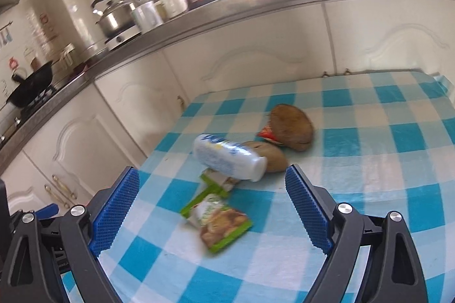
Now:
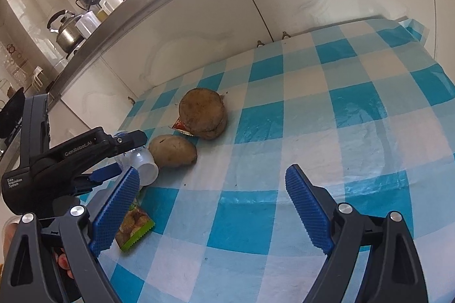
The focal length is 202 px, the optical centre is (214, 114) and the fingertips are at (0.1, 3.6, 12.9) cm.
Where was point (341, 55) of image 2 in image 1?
[395, 98]
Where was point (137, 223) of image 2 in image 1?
[233, 223]
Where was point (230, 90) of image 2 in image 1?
[307, 111]
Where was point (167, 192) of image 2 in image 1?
[261, 194]
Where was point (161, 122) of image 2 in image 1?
[233, 128]
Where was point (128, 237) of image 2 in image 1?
[221, 237]
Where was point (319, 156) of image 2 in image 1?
[388, 170]
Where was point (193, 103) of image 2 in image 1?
[284, 117]
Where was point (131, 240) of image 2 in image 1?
[225, 240]
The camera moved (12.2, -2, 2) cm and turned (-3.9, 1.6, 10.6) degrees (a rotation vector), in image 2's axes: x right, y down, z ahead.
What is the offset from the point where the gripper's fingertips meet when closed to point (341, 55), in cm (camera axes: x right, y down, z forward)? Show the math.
Match in image 1: (395, 98)
Lens distortion: too large to triangulate
Depth ≈ 22.8 cm
Right of the camera ≈ 17.5 cm
Down from the camera ≈ -8.0 cm
From the fingertips = (right, down, depth) − fingertips = (17.5, -8.0, 22.8) − (0.1, 3.6, 12.9) = (17.4, -11.6, 9.9) cm
Between the fingers? no
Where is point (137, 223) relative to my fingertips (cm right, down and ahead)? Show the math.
Match in image 1: (233, 223)
Lens distortion: too large to triangulate
Depth ≈ 18.7 cm
Right of the camera ≈ -8.4 cm
Down from the camera ≈ 12.1 cm
From the fingertips = (right, down, depth) − fingertips = (-8.4, 12.1, 18.7) − (0.1, 3.6, 12.9) = (-8.5, 8.5, 5.8) cm
Between the fingers? no
